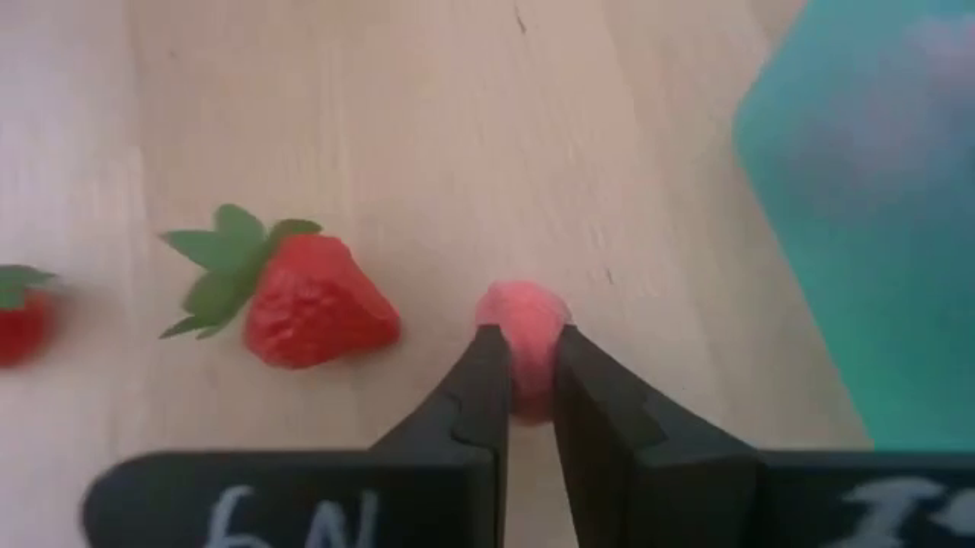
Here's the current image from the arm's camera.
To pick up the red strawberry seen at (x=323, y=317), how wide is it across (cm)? Approximately 2.7 cm.
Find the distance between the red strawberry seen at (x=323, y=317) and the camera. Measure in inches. I'd say 4.1 in.
